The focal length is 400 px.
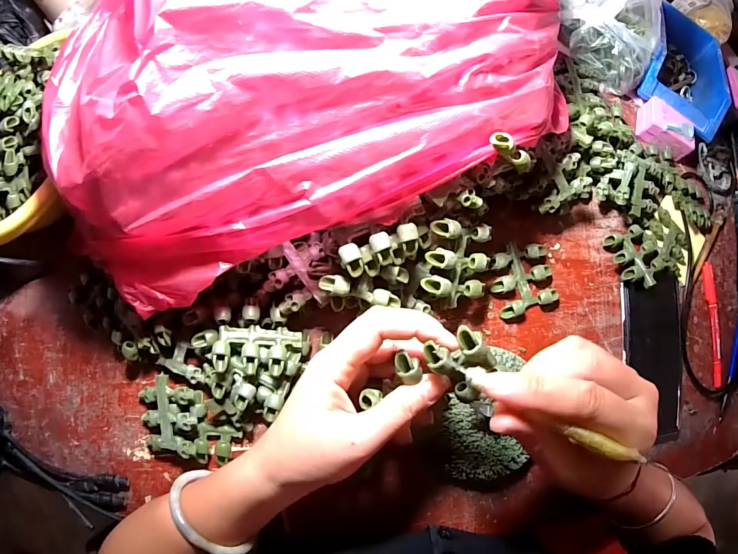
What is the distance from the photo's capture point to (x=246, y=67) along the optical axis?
0.599ft

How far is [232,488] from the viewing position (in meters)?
0.208

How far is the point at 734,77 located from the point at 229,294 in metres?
0.660

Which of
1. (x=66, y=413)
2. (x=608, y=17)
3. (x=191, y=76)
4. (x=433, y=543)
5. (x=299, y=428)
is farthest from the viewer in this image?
(x=608, y=17)

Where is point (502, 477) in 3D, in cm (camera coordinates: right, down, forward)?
(10.5, 16.4, 28.5)

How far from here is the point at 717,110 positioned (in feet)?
1.067

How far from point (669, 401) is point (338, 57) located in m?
0.405

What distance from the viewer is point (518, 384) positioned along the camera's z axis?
0.166m

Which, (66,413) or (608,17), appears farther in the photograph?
(608,17)

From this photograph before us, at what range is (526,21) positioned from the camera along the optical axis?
0.229 meters

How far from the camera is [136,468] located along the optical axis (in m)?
0.277

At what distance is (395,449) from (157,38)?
12.24 inches

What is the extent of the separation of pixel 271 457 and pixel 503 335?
0.674 ft

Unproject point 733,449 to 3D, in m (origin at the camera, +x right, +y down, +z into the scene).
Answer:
(0.419, 0.214, 0.292)

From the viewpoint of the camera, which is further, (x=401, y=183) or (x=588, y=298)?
(x=588, y=298)

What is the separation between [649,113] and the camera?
34.0cm

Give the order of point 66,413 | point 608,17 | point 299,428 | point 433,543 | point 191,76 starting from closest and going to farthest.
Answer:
point 191,76 → point 299,428 → point 433,543 → point 66,413 → point 608,17

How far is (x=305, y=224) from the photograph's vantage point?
9.56 inches

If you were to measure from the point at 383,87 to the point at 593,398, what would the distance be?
19.3 cm

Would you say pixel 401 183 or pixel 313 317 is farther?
pixel 313 317

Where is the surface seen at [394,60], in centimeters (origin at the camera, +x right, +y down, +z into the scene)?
(1.3, -12.5, 21.0)

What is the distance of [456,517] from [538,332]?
0.171m

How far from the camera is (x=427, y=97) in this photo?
227 millimetres
